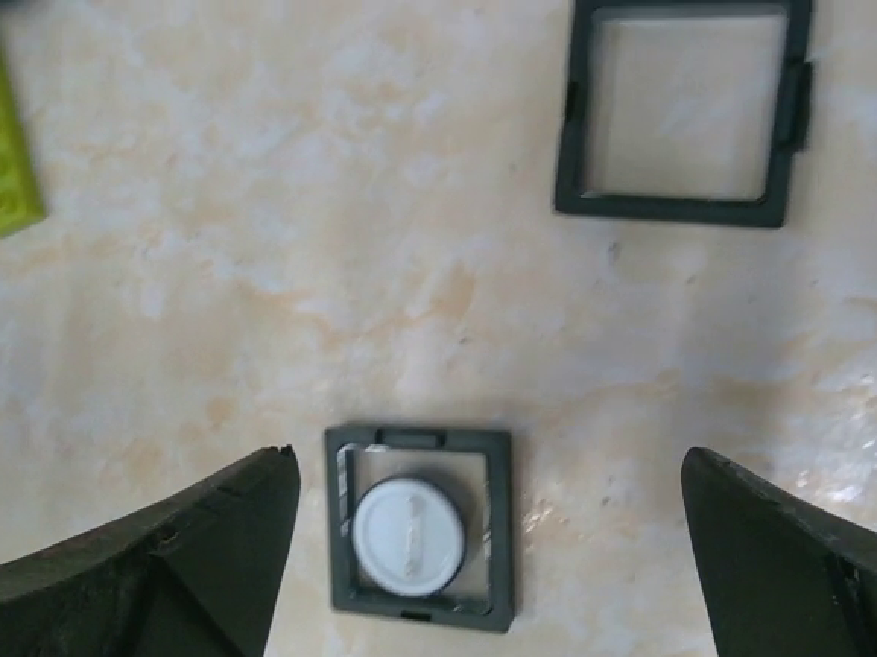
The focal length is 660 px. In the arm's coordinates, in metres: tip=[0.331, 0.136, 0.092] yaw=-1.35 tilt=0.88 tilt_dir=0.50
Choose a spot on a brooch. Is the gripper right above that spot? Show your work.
Brooch: pixel (409, 536)
Spot straight below the gripper: (558, 423)
Error right in the image ≈ -0.050 m
Error up in the image ≈ -0.041 m
Image right, in the arm's axes = (cos(yaw), sin(yaw)) = (cos(-1.35), sin(-1.35)) = (0.219, -0.976)
Image up, in the arm's axes = (-sin(yaw), cos(yaw)) = (0.976, 0.219)
Move = error right × image right + error up × image up = -0.050 × (0.219, -0.976) + (-0.041) × (0.976, 0.219) = (-0.051, 0.040) m
Goal = tip + move = (0.331, 0.136) + (-0.051, 0.040) = (0.280, 0.176) m
Distance to move = √((-0.051)² + 0.040²) = 0.065 m
Lined up (within 0.02 m)? 0.065 ≥ 0.02, so no
